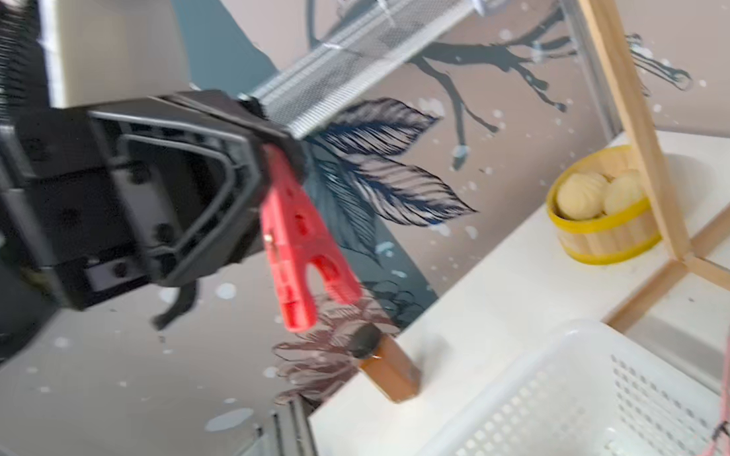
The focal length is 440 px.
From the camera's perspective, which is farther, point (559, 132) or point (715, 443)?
point (559, 132)

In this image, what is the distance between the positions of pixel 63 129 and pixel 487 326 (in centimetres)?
51.0

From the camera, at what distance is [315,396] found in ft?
2.528

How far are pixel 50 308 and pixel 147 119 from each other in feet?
0.493

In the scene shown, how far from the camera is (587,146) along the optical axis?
79.0 cm

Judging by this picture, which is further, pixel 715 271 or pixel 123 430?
pixel 123 430

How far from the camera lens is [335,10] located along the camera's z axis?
2.118 feet

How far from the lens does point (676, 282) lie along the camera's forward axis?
43.6cm

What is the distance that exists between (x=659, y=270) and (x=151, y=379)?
69.2 centimetres

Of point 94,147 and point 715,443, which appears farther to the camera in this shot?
point 715,443

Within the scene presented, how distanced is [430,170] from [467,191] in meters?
0.078

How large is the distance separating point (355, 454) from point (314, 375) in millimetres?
202

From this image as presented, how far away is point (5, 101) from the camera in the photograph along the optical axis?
23.6cm

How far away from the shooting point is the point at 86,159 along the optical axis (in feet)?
0.622

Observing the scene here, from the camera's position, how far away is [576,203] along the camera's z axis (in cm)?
57.1

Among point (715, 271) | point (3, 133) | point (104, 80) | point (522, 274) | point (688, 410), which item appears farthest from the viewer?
point (522, 274)

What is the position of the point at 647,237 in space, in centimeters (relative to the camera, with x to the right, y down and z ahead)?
(35.1, 1.0, 49.2)

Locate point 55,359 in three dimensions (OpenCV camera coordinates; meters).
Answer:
(-0.383, 0.161, 0.667)

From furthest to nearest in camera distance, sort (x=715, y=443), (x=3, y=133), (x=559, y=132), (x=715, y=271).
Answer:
1. (x=559, y=132)
2. (x=715, y=271)
3. (x=715, y=443)
4. (x=3, y=133)

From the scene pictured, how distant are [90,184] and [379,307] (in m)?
0.599

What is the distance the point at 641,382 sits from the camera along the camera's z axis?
0.303 m

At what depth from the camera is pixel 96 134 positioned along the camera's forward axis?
19.0 cm

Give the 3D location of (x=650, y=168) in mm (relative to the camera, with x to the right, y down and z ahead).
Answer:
(283, -56, 396)
